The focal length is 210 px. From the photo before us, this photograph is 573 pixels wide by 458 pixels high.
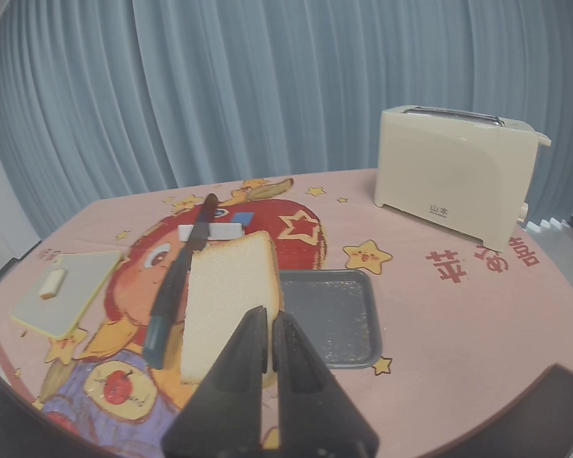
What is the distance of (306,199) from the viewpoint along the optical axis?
407mm

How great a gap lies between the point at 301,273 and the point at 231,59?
95.7 cm

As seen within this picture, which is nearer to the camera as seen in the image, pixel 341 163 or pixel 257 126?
pixel 257 126

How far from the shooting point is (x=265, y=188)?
47.6 cm

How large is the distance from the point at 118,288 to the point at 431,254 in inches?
17.70

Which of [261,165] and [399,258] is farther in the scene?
[261,165]

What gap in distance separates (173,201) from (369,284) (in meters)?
0.496

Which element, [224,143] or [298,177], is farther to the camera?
[224,143]

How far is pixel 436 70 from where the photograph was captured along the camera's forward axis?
26.00 inches

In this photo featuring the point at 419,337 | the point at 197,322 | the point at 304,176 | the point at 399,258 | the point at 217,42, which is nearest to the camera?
the point at 197,322

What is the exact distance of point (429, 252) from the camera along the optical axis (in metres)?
0.248

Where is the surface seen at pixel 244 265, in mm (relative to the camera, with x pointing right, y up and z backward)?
(-22, -19, -107)

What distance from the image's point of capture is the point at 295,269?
262mm

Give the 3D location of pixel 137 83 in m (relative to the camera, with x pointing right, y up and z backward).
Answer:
(-0.758, 0.735, -0.744)

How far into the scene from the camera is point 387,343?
0.170m

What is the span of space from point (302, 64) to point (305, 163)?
1.510 ft

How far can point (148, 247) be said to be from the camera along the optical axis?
338 mm

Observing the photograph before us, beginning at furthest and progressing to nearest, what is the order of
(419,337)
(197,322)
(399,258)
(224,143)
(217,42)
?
1. (224,143)
2. (217,42)
3. (399,258)
4. (419,337)
5. (197,322)

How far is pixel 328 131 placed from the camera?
88.3 centimetres

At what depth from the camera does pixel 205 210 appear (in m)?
0.299

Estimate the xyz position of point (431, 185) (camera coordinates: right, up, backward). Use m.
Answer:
(0.205, 0.056, -0.256)

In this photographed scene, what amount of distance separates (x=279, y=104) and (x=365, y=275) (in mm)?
858

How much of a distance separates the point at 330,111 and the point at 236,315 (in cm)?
95.6
